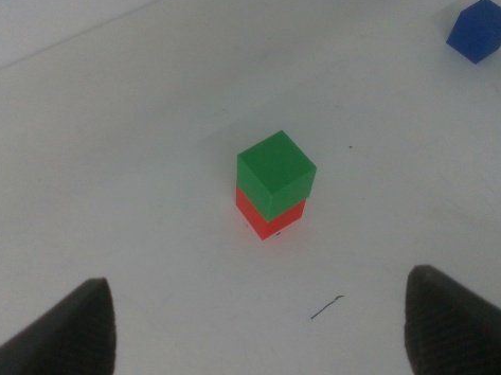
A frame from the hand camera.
need width of the green cube seen at (276, 170)
Tell me briefly.
0.064 m, roughly.
From where the camera stands, is the deep-blue cube seen at (484, 23) or the green cube seen at (276, 170) closer? Tell me briefly.
The green cube sits closer.
